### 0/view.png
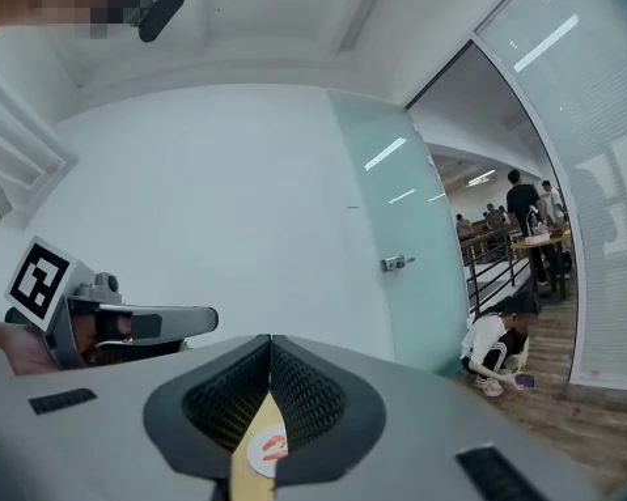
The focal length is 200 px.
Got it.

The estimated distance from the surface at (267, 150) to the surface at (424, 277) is 135 centimeters.
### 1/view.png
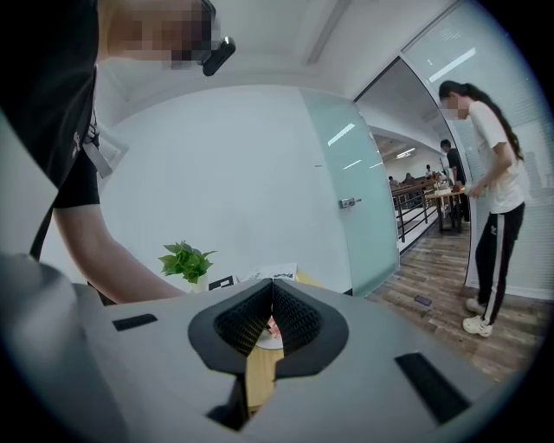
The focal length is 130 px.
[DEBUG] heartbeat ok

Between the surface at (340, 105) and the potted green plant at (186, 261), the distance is 211 centimeters.
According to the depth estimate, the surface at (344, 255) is 117 centimeters from the camera.
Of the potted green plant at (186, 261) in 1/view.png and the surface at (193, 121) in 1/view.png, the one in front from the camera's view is the potted green plant at (186, 261) in 1/view.png.
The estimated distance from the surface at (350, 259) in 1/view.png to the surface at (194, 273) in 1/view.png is 122 centimeters.
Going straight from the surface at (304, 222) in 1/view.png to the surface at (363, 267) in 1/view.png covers 79 centimeters.
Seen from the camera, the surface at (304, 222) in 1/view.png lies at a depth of 110 centimeters.
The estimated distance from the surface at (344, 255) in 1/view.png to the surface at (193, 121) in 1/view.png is 192 centimeters.
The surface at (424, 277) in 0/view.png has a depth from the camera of 133 centimeters.
